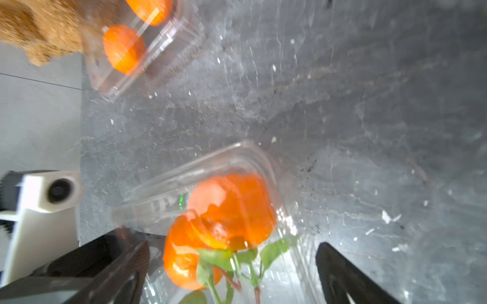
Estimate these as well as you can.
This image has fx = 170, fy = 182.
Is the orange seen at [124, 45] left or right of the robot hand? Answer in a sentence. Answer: Horizontally, the orange seen at [124, 45] is offset from the gripper to the left.
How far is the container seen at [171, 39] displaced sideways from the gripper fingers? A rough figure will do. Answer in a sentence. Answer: Lining my fingers up with the container seen at [171, 39] takes a sideways move of 0.09 meters left.
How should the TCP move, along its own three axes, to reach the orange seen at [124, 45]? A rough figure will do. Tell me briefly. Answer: You'd move 0.15 meters left, 0.11 meters up and 0.19 meters forward.
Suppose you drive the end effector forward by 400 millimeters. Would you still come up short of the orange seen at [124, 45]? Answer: No
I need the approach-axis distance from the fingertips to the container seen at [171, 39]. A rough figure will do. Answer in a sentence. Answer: The container seen at [171, 39] lies ahead of the gripper tips, along the gripper axis, by 0.22 meters.
